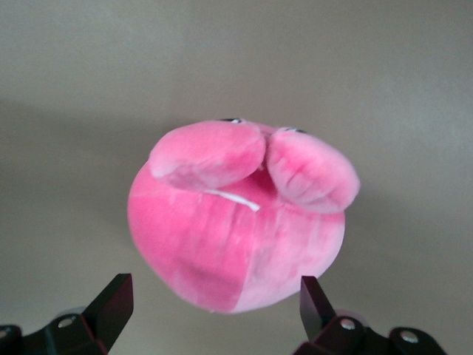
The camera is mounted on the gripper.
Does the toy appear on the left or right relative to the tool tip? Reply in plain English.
Relative to the end effector, the toy falls on the right.
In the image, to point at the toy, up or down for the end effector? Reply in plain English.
For pointing at the toy, the required shift in the wrist image is up.
